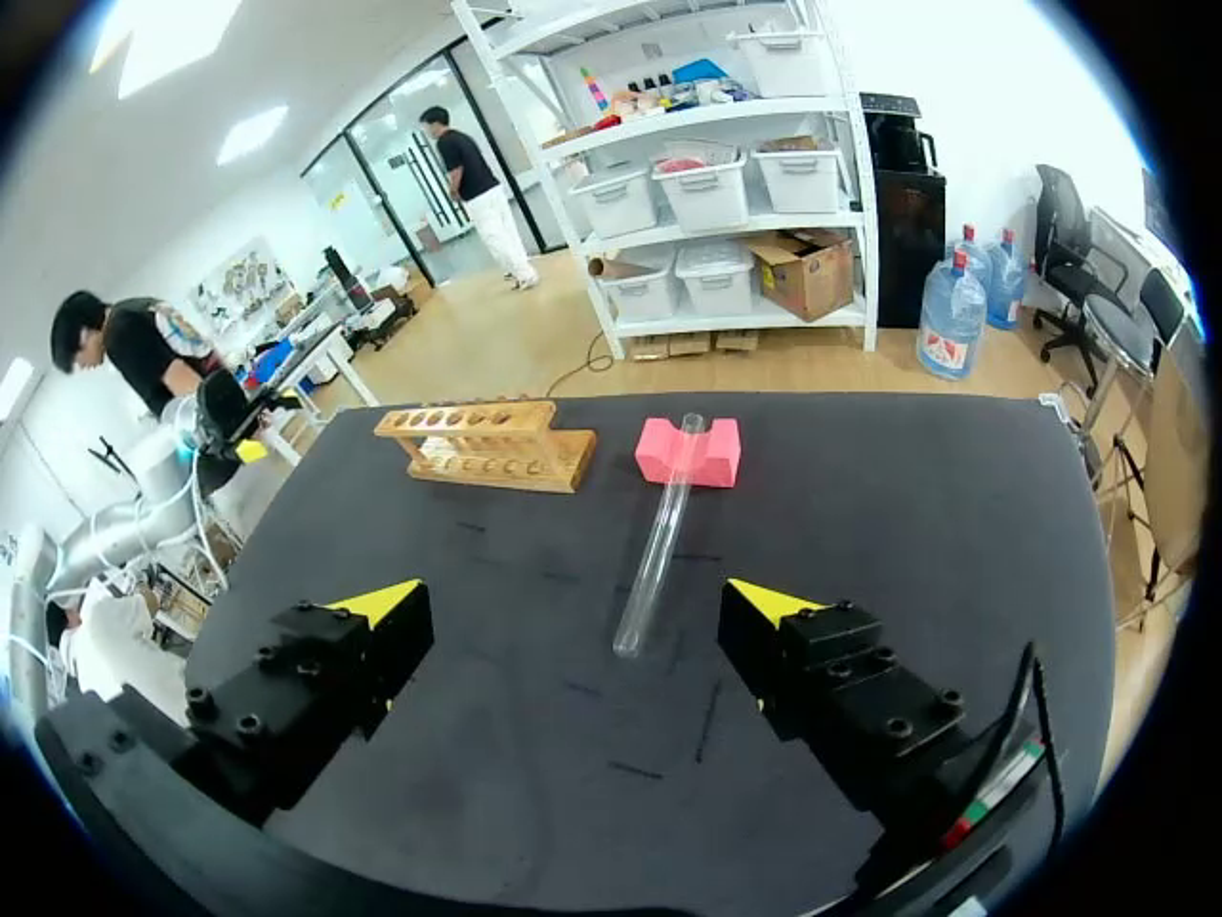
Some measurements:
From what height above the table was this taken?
27.5 cm

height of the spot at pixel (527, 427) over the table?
8.4 cm

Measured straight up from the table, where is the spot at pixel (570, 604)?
0.0 cm

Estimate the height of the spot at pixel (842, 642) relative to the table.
19.0 cm

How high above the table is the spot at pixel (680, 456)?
2.4 cm

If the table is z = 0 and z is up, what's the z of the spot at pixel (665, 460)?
2.7 cm

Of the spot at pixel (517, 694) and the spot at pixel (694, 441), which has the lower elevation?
the spot at pixel (517, 694)

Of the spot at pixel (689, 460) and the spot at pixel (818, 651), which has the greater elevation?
the spot at pixel (818, 651)

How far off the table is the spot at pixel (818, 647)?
19.2 cm

